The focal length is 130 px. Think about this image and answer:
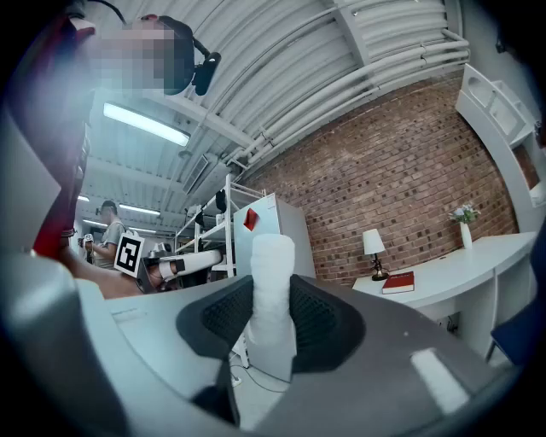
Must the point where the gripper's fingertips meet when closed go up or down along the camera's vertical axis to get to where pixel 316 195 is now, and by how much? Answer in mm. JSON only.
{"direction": "up", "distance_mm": 286}

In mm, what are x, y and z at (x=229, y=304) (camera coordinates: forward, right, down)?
(71, -27, 56)

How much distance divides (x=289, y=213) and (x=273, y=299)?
100.6 centimetres

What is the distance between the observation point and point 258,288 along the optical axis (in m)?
0.096

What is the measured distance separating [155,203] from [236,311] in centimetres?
511.7

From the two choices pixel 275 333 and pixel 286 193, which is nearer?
pixel 275 333

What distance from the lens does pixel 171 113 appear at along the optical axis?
1249 mm

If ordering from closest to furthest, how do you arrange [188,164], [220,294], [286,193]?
[220,294], [286,193], [188,164]

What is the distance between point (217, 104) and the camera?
1319mm

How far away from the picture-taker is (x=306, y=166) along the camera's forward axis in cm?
152.3

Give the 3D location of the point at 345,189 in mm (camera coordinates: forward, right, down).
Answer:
(1174, 737, -277)

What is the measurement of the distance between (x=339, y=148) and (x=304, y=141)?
0.547 m

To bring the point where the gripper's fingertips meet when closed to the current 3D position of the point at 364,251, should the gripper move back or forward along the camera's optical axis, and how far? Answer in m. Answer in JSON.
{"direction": "forward", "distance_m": 0.750}

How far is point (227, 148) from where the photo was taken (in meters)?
2.085

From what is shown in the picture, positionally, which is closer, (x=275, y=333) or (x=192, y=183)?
(x=275, y=333)

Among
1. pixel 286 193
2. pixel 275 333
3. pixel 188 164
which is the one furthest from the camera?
pixel 188 164

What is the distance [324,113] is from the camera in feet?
4.044

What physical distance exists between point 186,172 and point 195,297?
325.8 cm

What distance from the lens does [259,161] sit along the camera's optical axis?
7.035 feet

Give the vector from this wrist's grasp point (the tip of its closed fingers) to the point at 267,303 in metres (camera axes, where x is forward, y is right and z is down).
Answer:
(-0.012, 0.003, 0.018)

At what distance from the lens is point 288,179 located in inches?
66.38

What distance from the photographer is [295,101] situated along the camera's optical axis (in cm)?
138.0

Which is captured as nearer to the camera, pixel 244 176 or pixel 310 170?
pixel 310 170

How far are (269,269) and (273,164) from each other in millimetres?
2036

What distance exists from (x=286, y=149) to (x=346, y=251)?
158.9 cm

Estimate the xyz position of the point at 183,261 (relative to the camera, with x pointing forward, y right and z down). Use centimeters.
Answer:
(18.5, -14.8, 7.5)

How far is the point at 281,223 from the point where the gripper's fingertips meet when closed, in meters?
0.837
